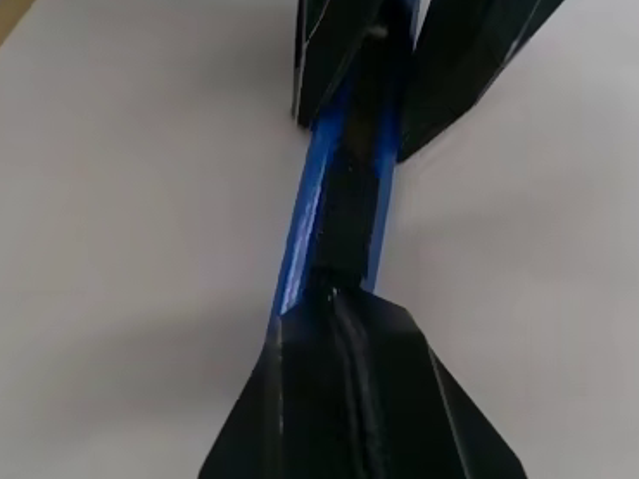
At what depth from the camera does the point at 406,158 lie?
116 millimetres

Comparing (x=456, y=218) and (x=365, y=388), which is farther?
(x=456, y=218)

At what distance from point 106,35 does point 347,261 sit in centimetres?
5.5

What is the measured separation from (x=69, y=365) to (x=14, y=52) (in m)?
0.05

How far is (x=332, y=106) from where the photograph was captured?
0.11m

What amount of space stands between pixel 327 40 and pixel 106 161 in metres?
0.04

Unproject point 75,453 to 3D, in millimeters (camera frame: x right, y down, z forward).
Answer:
(-33, 29, 90)

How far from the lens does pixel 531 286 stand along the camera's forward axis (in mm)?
117

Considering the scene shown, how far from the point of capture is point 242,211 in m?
0.11

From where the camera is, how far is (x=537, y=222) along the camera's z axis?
121 mm

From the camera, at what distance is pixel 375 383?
66 mm

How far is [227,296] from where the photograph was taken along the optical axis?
4.02 inches

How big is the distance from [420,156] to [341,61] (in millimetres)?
25

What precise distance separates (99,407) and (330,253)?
0.131 feet

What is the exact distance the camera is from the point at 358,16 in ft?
0.33

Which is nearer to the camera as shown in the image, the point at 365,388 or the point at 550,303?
the point at 365,388

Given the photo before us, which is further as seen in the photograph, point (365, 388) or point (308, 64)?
point (308, 64)

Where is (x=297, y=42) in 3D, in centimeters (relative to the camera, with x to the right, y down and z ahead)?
(-0.4, -3.1, 10.9)

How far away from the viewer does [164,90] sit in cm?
11.0

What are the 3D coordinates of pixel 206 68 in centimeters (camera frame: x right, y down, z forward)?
(-1.9, -2.8, 11.3)
